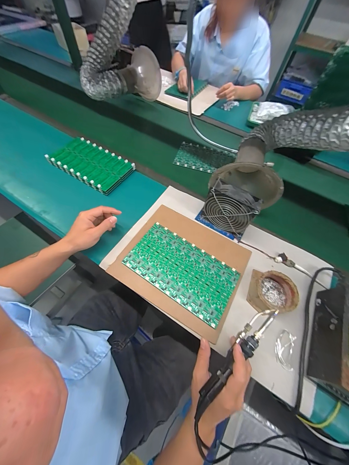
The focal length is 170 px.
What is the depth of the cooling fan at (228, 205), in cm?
42.6
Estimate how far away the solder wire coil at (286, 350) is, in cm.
33.1
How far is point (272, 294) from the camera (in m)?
0.350
